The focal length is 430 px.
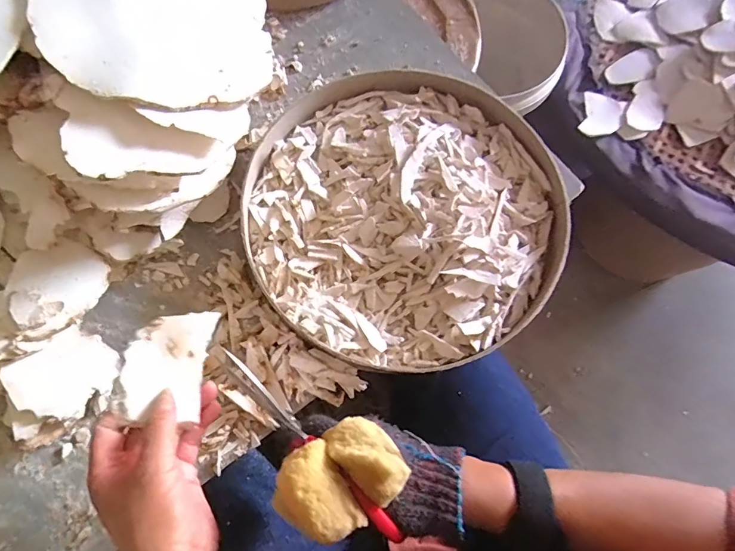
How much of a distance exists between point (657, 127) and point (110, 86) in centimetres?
80.1

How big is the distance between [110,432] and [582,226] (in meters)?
0.93

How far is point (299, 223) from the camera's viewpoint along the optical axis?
1.378ft

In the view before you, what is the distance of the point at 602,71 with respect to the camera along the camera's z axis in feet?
2.58

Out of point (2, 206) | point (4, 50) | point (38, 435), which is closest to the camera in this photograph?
point (4, 50)

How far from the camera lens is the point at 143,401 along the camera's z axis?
11.80 inches

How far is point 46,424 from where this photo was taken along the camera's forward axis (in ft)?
1.15

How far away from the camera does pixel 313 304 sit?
1.289 ft

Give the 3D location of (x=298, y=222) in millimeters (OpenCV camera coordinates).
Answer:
(-69, -53, 420)

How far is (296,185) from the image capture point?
1.415ft

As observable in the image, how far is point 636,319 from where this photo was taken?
38.43 inches

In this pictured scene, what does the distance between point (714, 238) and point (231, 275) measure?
73.1cm

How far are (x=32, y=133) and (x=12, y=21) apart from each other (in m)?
0.08

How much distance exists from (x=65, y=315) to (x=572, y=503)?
429mm

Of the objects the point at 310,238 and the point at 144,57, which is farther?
the point at 310,238

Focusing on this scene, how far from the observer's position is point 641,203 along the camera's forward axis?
2.464 feet

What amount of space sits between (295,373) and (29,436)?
0.23m

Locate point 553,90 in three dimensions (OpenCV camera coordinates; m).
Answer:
(0.322, -0.322, 0.772)

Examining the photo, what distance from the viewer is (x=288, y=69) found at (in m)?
0.49

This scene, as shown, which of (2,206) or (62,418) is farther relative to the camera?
(2,206)

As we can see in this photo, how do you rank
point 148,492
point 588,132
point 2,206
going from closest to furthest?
point 148,492 < point 2,206 < point 588,132

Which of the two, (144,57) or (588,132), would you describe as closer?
(144,57)

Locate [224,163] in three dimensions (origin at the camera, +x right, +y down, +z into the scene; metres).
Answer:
(-0.135, -0.105, 0.395)
